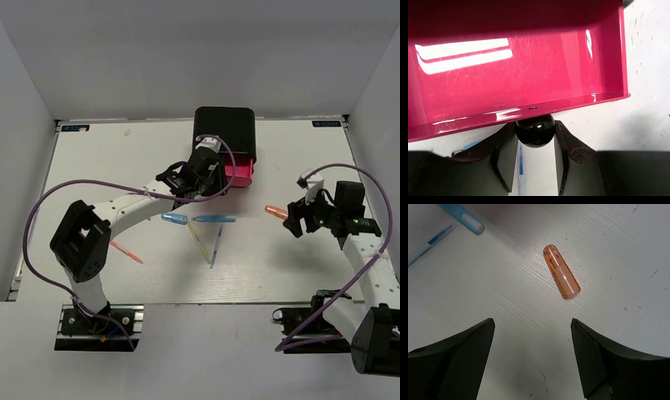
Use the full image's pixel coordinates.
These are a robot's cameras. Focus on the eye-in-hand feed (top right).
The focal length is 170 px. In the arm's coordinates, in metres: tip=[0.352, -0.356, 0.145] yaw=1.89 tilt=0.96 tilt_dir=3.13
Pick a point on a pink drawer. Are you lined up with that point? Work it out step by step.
Pink drawer: at (515, 64)
Spot straight below the gripper: (536, 123)
Error right in the picture ≈ -0.021 m
Error up in the picture ≈ 0.049 m
Picture right, in the arm's axes = (cos(yaw), sin(yaw)) = (cos(1.89), sin(1.89)) = (-0.314, 0.949)
Picture up, in the arm's axes = (-sin(yaw), cos(yaw)) = (-0.949, -0.314)
Move = error right × picture right + error up × picture up = -0.021 × (-0.314, 0.949) + 0.049 × (-0.949, -0.314) = (-0.040, -0.035) m
New position = tip + move = (0.352, -0.356) + (-0.040, -0.035) = (0.312, -0.391) m
Length of the move = √((-0.040)² + (-0.035)²) = 0.053 m
Lined up (within 0.02 m)? 0.053 ≥ 0.02, so no
